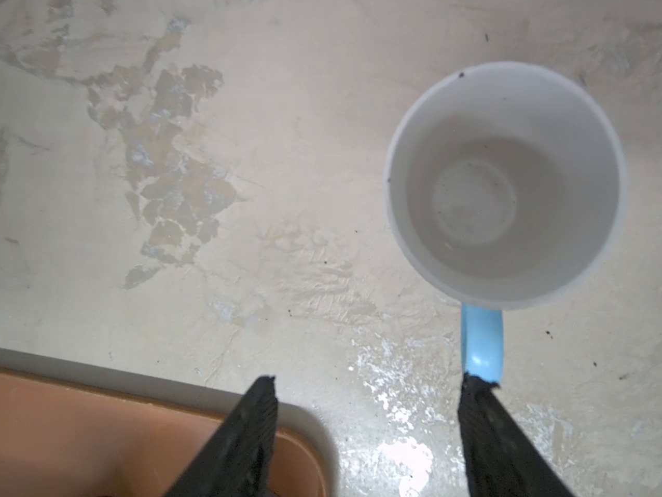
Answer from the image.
### To drag a selection box from the center of the blue handle to the center of the light-blue mug in top-origin pixel coordinates, would the y displacement be positive or negative?
negative

### With pixel columns counted from the left edge, is the blue handle's column minus the centre column positive or negative?
positive

### Sweeping your eyes across from the right edge, would the light-blue mug be seen before or after the midpoint?
before

### Relative to the gripper in the camera image, which side does the blue handle occupy, left or right?
right

### If paint floods the photo upward from the bottom, does the light-blue mug stay clear of it longer than the blue handle?
yes

